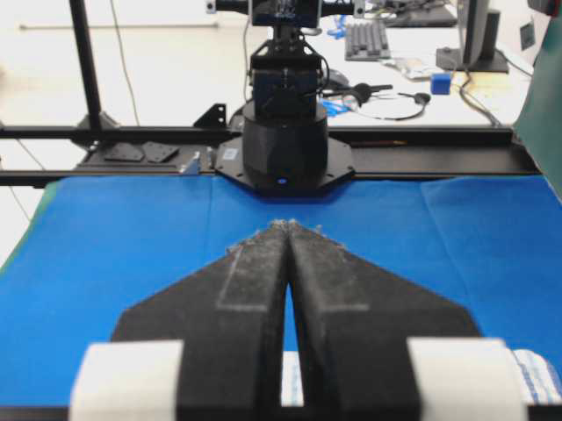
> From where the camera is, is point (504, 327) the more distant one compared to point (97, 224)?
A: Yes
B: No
B
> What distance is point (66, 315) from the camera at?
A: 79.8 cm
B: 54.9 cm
B
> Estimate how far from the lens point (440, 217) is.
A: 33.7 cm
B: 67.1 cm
B
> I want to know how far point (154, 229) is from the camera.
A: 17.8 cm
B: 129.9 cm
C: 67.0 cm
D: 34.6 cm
C
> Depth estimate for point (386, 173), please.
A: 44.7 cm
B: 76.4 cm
B
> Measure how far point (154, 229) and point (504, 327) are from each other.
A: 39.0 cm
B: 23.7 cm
A
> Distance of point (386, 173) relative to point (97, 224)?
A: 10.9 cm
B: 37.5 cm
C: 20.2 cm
B
